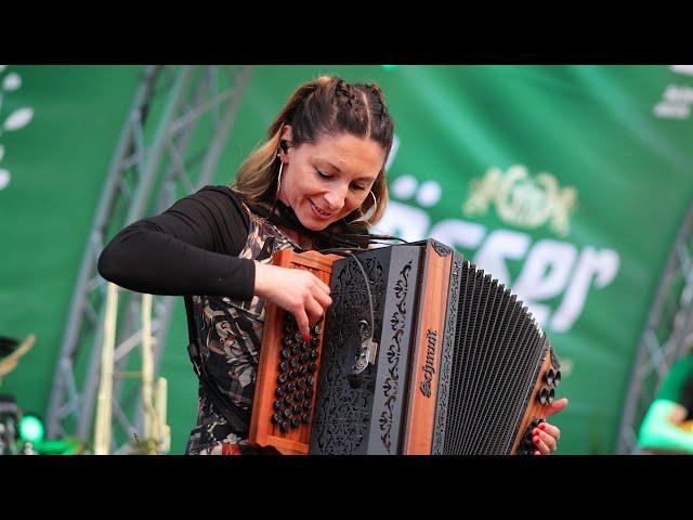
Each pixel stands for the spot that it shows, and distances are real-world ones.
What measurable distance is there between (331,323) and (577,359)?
9.22m

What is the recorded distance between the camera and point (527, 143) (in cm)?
1234

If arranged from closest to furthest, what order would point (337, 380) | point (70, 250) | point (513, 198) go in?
point (337, 380), point (70, 250), point (513, 198)

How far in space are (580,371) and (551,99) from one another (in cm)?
184

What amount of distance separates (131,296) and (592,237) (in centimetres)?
343

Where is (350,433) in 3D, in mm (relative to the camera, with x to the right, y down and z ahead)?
(7, 316, 3658)

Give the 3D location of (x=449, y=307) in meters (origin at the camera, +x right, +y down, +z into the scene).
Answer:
(0.20, 0.09, 3.85)

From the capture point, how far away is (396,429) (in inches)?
141

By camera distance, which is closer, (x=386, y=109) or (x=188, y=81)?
(x=386, y=109)

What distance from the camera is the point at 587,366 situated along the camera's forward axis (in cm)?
1312

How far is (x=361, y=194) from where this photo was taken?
4.21 m

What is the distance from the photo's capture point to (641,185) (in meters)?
13.3

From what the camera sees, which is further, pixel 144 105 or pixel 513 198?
pixel 513 198

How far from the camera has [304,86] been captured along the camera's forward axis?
4.38m

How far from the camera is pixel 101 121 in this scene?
403 inches

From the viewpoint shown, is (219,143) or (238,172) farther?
(219,143)

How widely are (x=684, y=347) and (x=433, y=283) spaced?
1043cm

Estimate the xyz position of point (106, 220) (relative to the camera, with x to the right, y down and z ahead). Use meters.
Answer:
(-1.24, -0.20, 10.41)

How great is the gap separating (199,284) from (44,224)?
263 inches

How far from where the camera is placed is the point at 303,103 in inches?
171

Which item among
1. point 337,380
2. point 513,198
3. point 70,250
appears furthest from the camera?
point 513,198

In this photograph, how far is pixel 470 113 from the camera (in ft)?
39.3

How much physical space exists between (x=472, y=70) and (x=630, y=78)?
51.9 inches
